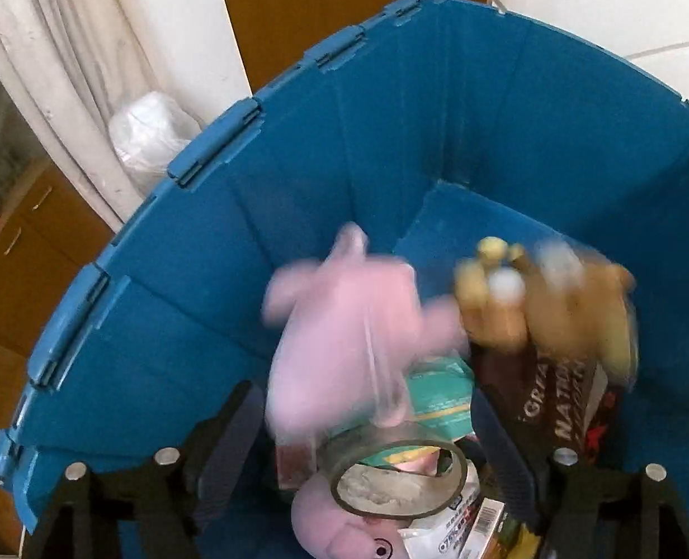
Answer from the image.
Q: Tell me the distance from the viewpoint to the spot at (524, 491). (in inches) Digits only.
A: 2.5
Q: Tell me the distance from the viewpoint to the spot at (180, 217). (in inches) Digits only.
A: 6.1
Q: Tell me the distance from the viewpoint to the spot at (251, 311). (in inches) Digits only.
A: 9.2
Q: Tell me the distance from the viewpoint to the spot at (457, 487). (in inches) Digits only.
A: 8.7
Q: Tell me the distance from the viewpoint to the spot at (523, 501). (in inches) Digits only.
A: 2.4
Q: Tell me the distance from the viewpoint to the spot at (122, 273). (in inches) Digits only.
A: 5.3
